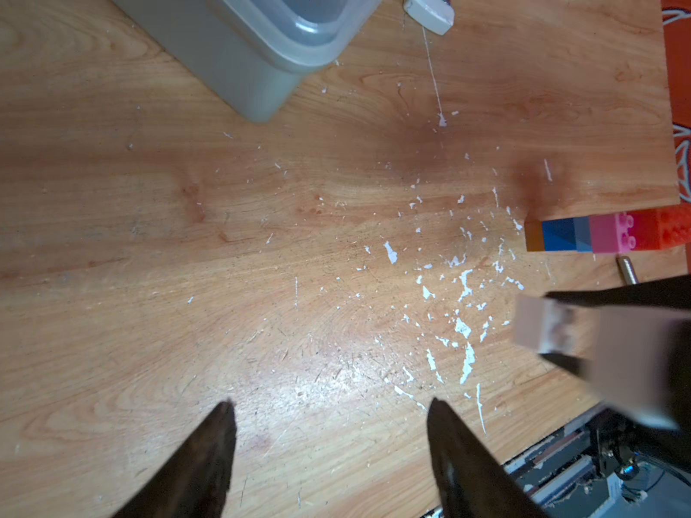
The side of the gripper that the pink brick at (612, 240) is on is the right.
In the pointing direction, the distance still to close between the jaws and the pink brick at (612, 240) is 16 cm.
